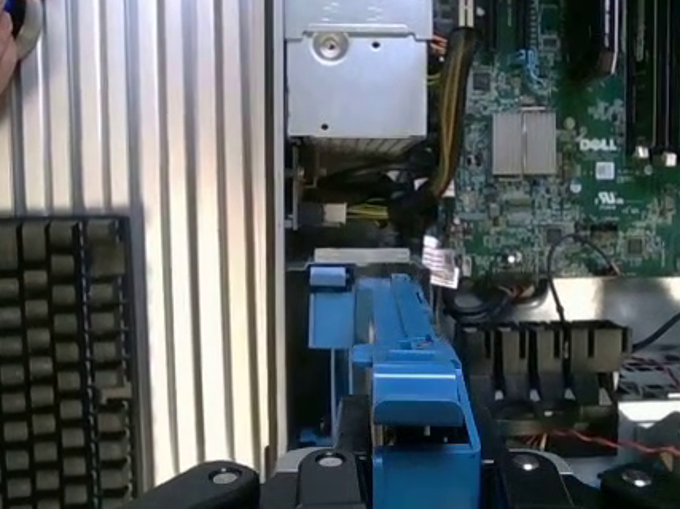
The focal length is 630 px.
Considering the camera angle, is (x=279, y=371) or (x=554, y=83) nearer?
(x=279, y=371)

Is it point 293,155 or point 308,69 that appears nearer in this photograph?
point 308,69

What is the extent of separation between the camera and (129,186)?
45.0 centimetres

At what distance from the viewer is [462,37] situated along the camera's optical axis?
0.34 meters

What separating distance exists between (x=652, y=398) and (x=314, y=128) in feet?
0.85

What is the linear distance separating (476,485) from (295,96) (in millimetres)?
203

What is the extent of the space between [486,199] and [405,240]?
0.279ft

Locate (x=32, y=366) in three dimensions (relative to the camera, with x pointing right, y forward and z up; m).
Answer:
(-0.204, 0.426, -0.074)

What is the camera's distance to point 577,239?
430 millimetres

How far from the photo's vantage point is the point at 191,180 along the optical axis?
1.479 feet

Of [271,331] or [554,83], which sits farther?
[554,83]

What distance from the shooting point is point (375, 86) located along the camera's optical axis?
10.94 inches

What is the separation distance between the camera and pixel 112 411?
43.2cm

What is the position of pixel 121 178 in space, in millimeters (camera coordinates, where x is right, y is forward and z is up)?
(-155, 450, 54)

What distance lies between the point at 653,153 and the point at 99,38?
1.293 ft

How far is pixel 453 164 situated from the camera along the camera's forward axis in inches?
13.98

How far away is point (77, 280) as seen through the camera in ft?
1.38

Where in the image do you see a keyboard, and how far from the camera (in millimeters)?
[26, 376], 430 millimeters
